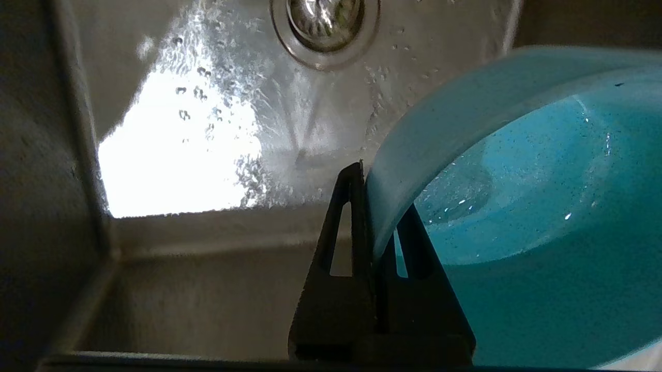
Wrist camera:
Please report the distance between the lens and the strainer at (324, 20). approximately 14.1 inches
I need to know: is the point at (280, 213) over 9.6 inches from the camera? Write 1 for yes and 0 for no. 1
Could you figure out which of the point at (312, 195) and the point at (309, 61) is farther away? the point at (312, 195)
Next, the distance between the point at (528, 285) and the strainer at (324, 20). approximately 12.5 inches
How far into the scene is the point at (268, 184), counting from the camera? approximately 16.0 inches
